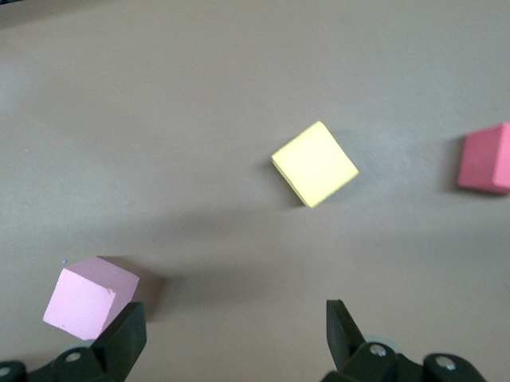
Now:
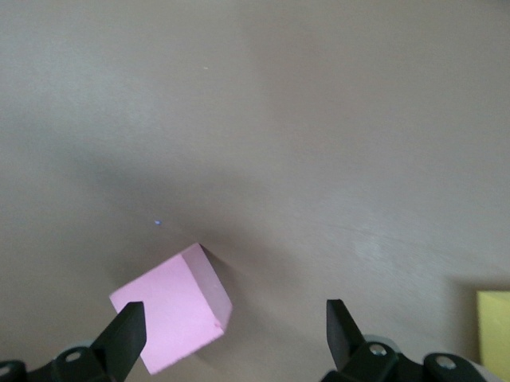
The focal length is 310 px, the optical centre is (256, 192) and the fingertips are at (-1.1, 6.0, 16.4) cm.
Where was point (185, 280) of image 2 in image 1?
[76, 281]
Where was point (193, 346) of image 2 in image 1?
[99, 313]
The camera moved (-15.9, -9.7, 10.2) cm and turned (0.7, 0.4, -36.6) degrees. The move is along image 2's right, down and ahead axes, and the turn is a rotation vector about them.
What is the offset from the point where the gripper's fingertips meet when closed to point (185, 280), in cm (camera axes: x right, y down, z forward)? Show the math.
In image 1: (76, 281)
Lens distortion: small
With the camera's turn undone = (76, 281) rotated by (-0.7, -0.4, 36.6) degrees = (54, 159)
Parallax in x = 54 - 185 = -131 px
Pixels from centre = 54 - 256 = -202 px
Depth = (focal length * move right - pixels from centre * move ahead) / parallax = (310 * (-15.9) - (-202) * 10.2) / (-131) = (-4929 - (-2060.4)) / (-131) = -2868.6 / (-131) = 21.9 cm
Right of the camera = (x - centre x) * depth / focal length = (185 - 256) * 21.9 / 310 = -5.0 cm
Down from the camera = (y - centre y) * depth / focal length = (280 - 192) * 21.9 / 310 = 6.2 cm
Offset = (right, down, depth) - fingertips = (-5.0, 6.2, 21.9) - (-1.1, 6.0, 16.4) = (-3.9, 0.2, 5.5) cm
Between the fingers? no
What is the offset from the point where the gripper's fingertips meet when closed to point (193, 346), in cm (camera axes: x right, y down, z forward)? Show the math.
In image 1: (99, 313)
Lens distortion: small
With the camera's turn undone = (99, 313) rotated by (-0.7, -0.4, 36.6) degrees = (53, 198)
Parallax in y = 198 - 346 = -148 px
Pixels from centre = 198 - 192 = 6 px
Depth = (focal length * move down - pixels from centre * move ahead) / parallax = (310 * (-9.7) - 6 * 10.2) / (-148) = (-3007 - 61.2) / (-148) = -3068.2 / (-148) = 20.7 cm
Right of the camera = (x - centre x) * depth / focal length = (193 - 256) * 20.7 / 310 = -4.2 cm
Down from the camera = (y - centre y) * depth / focal length = (346 - 192) * 20.7 / 310 = 10.3 cm
Offset = (right, down, depth) - fingertips = (-4.2, 10.3, 20.7) - (-1.1, 6.0, 16.4) = (-3.1, 4.3, 4.3) cm
Between the fingers? no
